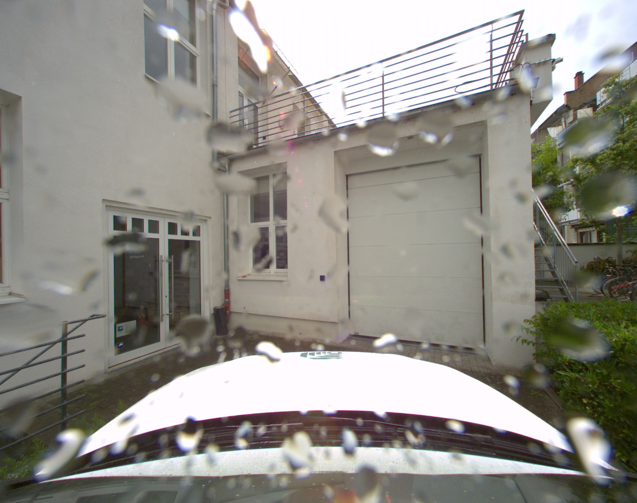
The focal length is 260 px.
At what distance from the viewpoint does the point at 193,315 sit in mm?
6169

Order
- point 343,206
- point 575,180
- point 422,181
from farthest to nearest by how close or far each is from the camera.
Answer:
1. point 575,180
2. point 343,206
3. point 422,181

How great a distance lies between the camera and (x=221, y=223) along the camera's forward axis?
19.9ft

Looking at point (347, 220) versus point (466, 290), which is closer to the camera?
point (466, 290)

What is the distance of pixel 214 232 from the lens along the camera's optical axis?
5881 millimetres

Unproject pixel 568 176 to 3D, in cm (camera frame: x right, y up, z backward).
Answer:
(874, 257, -903)

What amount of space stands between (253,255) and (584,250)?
14.9 meters

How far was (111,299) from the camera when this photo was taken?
4.03m

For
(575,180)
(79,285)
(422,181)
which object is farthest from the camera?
(575,180)

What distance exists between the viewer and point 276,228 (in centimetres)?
596

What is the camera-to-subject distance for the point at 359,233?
214 inches

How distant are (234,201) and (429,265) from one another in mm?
4408

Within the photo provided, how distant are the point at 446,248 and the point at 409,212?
97 centimetres

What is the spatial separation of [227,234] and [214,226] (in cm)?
33

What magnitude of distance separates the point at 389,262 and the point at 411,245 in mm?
523

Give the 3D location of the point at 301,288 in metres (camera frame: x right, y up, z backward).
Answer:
(-0.34, -0.75, -5.22)

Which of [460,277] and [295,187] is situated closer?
[460,277]

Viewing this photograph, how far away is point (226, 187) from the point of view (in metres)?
5.91

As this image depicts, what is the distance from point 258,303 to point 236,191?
259 cm

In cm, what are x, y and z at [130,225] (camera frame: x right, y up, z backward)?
(-312, 42, -427)

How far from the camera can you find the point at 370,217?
533 centimetres

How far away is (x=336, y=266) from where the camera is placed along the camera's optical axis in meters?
4.95

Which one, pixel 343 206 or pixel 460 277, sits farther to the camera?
pixel 343 206
